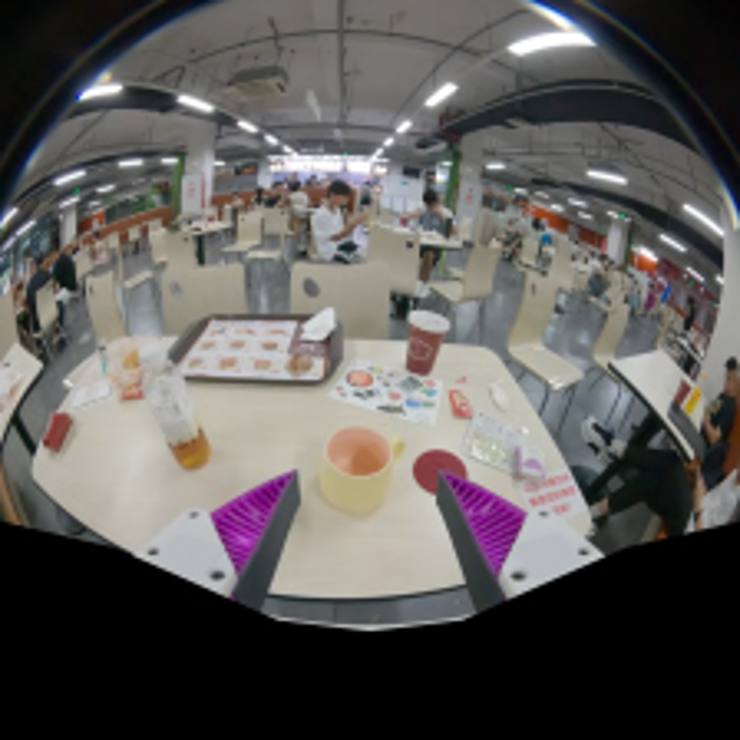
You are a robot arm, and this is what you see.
what depth is the spot at pixel [483, 550] at
I need it in m.
Answer: around 0.08 m
For this image, is the camera closer to the pale yellow cup or not, when compared with the spot at pixel [256, 143]? Write 1 for yes and 0 for no.
Answer: 1
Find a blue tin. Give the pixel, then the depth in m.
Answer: not in the image
